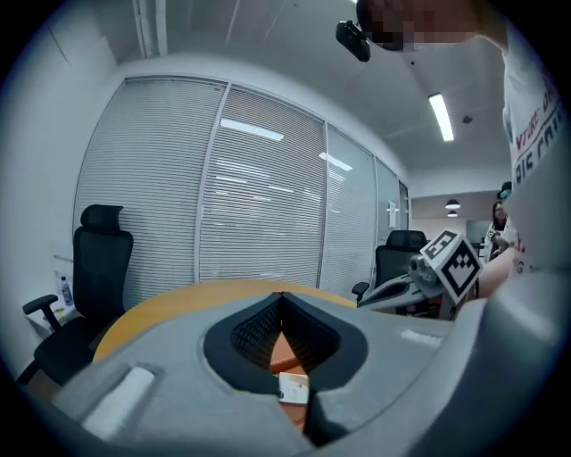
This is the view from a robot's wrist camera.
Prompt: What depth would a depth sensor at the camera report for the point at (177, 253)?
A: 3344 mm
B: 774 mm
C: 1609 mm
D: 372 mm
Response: B

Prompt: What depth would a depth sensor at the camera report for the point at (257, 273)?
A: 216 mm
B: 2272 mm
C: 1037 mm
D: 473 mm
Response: C

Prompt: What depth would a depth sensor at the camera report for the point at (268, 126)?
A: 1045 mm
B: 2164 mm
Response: A

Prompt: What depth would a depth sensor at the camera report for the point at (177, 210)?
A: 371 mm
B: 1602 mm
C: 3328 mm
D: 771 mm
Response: D

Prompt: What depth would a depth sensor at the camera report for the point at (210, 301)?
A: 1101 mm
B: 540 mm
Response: B

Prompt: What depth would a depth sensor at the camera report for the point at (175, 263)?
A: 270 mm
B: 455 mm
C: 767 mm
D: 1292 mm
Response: C

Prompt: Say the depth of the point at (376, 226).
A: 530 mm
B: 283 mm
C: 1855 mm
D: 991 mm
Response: C

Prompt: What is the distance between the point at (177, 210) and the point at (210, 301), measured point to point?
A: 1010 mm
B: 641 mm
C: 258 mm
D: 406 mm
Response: B

